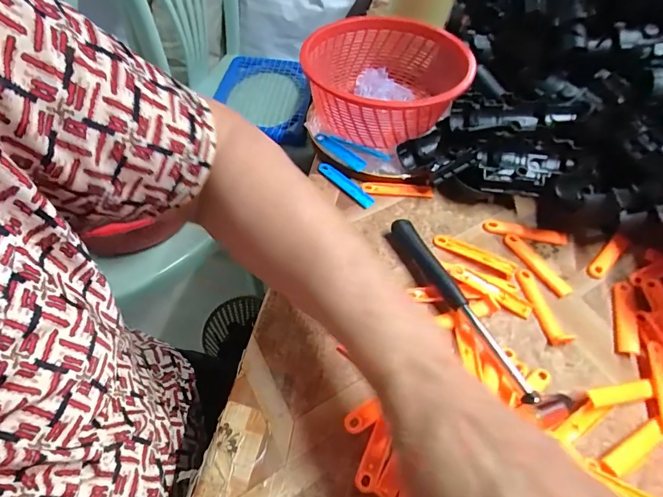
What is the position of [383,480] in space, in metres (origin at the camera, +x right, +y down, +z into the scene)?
(0.034, 0.159, 0.275)

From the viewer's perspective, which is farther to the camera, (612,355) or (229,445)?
(612,355)

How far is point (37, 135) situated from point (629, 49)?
1.740 ft

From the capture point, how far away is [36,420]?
185 millimetres

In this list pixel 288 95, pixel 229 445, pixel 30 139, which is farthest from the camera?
pixel 288 95

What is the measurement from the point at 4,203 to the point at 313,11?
3.375ft

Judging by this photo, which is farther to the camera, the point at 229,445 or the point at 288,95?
the point at 288,95

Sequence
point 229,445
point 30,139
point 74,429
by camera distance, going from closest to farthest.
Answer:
point 30,139, point 74,429, point 229,445

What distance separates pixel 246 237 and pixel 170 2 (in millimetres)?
802

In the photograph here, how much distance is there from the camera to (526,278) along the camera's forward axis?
1.310 feet

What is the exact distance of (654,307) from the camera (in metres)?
0.390

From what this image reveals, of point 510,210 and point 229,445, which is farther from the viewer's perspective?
point 510,210

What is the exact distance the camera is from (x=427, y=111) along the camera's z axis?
0.428m

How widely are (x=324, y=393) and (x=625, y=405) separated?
231 mm

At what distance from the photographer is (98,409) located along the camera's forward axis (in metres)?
0.225

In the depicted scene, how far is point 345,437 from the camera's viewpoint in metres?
0.290

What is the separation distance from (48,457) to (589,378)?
38.9 centimetres

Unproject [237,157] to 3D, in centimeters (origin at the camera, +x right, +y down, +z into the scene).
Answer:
(-7.0, -6.5, 29.3)

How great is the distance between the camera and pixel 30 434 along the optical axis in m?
0.183

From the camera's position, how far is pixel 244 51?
1.175 meters

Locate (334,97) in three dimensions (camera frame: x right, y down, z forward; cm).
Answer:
(0.0, -15.4, 43.2)

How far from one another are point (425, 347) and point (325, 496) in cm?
13.0

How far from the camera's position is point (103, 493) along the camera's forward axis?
0.232 m
